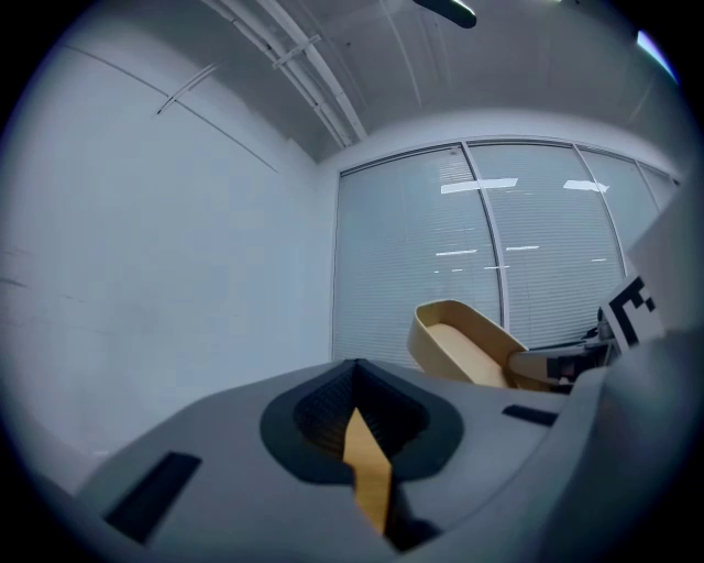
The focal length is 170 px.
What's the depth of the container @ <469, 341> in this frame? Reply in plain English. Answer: Roughly 0.204m.
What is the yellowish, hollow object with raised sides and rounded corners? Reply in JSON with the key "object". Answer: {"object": "open tray or container"}
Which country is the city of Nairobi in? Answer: Nairobi is in Kenya.
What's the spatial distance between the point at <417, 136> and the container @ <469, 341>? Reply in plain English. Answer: Roughly 1.526m.
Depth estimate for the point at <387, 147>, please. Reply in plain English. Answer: Approximately 1.112m.
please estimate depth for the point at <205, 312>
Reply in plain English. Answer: 0.578m from the camera.
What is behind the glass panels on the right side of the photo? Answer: There are closed horizontal blinds behind the glass.
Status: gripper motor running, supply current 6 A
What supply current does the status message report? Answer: The status message reports a supply current of 6 A.
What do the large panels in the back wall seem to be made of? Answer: Glass
